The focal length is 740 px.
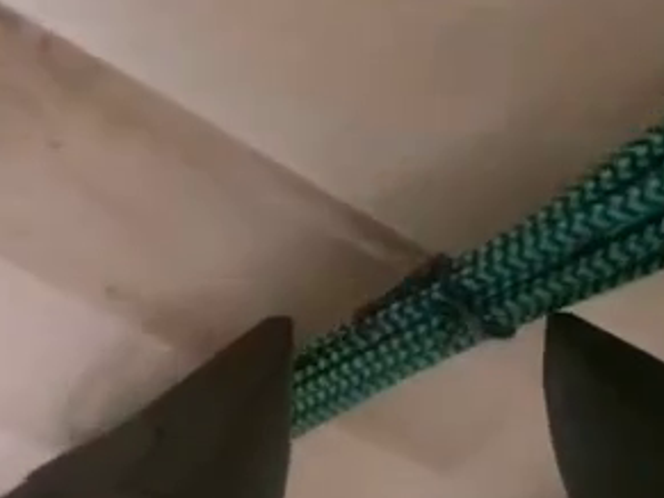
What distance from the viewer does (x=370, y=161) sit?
11.1cm

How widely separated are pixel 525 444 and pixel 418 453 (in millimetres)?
21

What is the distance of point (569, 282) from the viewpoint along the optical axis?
10.7cm

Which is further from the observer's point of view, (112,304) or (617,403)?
(112,304)

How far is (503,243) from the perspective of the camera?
4.31 inches

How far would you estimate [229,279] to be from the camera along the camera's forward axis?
0.129 meters

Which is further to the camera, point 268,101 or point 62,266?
point 62,266

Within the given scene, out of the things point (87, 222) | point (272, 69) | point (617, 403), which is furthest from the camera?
point (87, 222)

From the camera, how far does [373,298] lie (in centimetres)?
12.6

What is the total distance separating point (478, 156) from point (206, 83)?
0.135 ft

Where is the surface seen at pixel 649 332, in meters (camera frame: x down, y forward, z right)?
(0.014, 0.124, 0.054)

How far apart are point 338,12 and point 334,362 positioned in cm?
5.6

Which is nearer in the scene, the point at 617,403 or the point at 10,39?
the point at 617,403

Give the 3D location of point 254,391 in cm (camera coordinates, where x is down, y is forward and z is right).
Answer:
(1.5, 7.8, -0.8)

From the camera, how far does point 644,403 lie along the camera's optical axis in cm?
7.7

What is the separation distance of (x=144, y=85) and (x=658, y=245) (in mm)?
77

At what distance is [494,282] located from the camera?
11.0cm

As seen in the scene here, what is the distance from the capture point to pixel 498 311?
112 mm

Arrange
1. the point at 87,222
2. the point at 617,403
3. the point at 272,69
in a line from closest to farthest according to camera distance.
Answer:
the point at 617,403 < the point at 272,69 < the point at 87,222

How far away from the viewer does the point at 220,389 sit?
0.078 m

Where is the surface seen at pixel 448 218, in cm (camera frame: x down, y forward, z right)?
(-0.5, 11.5, 1.8)

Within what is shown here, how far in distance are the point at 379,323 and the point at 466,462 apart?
4.8cm
